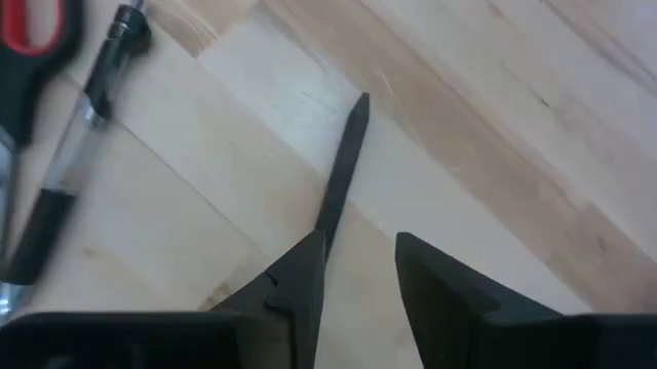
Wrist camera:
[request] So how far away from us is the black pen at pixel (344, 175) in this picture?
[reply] 15.8 centimetres.
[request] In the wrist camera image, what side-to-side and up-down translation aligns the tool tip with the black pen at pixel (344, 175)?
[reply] 0.4 centimetres left; 0.5 centimetres up.
